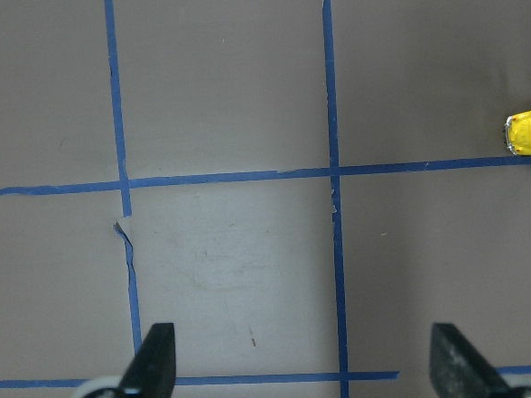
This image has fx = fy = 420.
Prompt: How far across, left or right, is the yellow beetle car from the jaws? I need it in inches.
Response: I need to move sideways to line up with the yellow beetle car, and the move is 10.1 inches to the right.

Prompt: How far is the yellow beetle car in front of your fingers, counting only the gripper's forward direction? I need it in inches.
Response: Measured along the approach axis, the fingertips are short of the yellow beetle car by 10.9 inches.

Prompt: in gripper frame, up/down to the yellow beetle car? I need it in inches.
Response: From the hand camera's perspective, the yellow beetle car is offset from the gripper centerline by 3.3 inches up.

